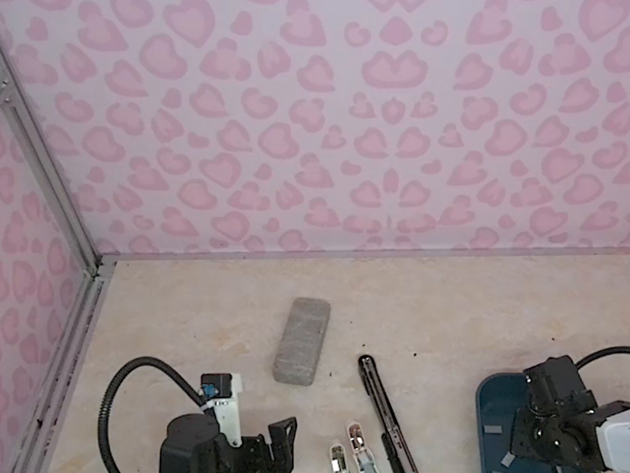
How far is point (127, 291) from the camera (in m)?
1.192
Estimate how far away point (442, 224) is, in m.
1.220
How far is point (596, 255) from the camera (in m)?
1.246
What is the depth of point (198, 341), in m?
1.108
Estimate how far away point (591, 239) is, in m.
1.255
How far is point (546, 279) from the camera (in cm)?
120.8
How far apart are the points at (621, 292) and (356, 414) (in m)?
0.564
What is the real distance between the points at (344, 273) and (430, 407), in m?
0.333
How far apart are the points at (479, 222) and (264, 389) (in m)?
0.522
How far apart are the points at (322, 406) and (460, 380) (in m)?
0.234
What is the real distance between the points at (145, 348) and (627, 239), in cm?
94.9
